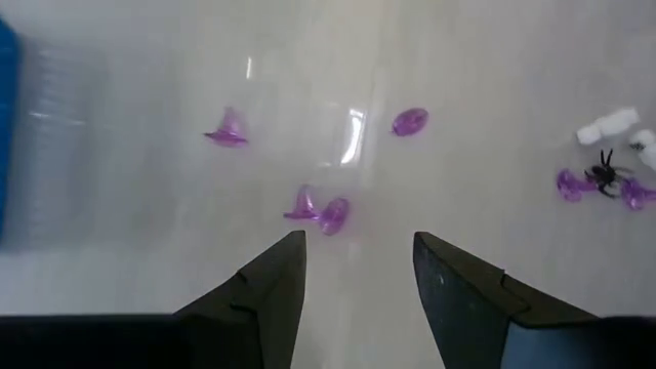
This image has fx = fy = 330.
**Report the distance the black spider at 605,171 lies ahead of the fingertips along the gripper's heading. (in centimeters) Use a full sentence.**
Counting only the direction the gripper points, the black spider at 605,171 is ahead of the jaw tips by 12.2 centimeters.

